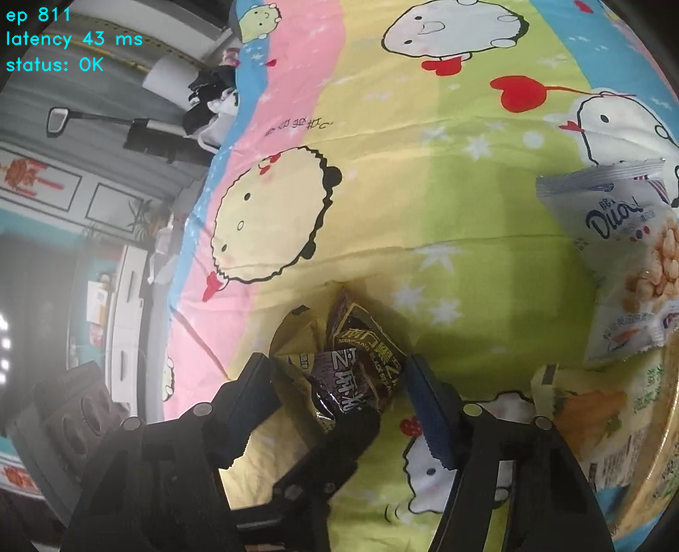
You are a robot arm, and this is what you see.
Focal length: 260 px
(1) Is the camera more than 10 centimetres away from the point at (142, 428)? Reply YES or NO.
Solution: NO
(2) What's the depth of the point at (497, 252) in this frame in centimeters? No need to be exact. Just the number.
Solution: 11
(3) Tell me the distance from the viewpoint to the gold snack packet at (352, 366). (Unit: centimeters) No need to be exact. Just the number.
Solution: 10
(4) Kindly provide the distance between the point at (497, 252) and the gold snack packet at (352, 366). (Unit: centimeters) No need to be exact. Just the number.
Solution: 8
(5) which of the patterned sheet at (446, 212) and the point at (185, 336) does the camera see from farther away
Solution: point at (185, 336)
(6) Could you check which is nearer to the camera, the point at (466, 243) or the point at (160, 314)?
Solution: point at (466, 243)
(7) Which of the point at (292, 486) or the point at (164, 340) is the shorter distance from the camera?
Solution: point at (292, 486)
